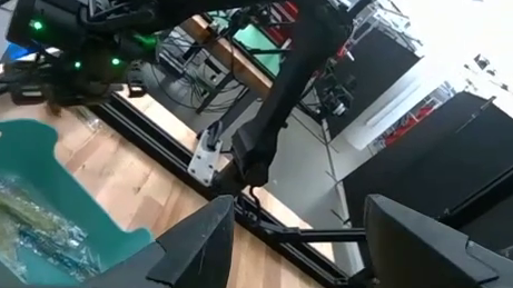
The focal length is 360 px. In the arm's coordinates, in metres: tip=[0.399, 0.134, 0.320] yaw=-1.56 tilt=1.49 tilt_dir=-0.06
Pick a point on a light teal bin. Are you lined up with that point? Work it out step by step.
Light teal bin: pixel (18, 156)
Where the gripper would land, going straight down: below the image
Offset right in the image ≈ -0.147 m
Offset up in the image ≈ 0.271 m
Image right, in the arm's axes = (cos(yaw), sin(yaw)) = (cos(-1.56), sin(-1.56)) = (0.011, -1.000)
Image up, in the arm's axes = (-sin(yaw), cos(yaw)) = (1.000, 0.011)
Move = offset right × image right + offset up × image up = -0.147 × (0.011, -1.000) + 0.271 × (1.000, 0.011) = (0.269, 0.150) m
New position = tip + move = (0.399, 0.134) + (0.269, 0.150) = (0.668, 0.284) m
Length of the move = √(0.269² + 0.150²) = 0.308 m
Lined up (within 0.02 m)? 0.308 ≥ 0.02, so no
